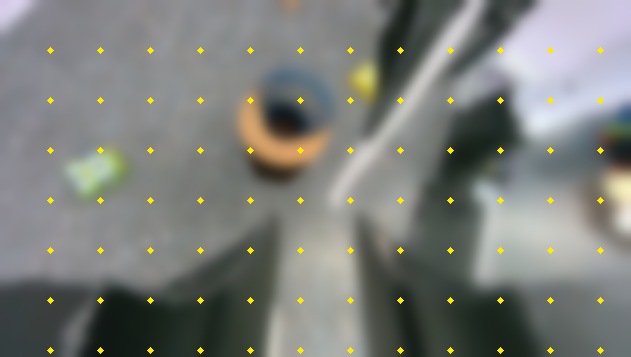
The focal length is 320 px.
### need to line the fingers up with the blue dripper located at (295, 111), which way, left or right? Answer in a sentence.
The blue dripper located at (295, 111) lies to the gripper's left.

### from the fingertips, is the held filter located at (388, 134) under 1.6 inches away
Nope

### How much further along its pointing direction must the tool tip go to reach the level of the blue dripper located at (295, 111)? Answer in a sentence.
Depth-wise, along the approach, the blue dripper located at (295, 111) lies in front of the fingers by 11 inches.

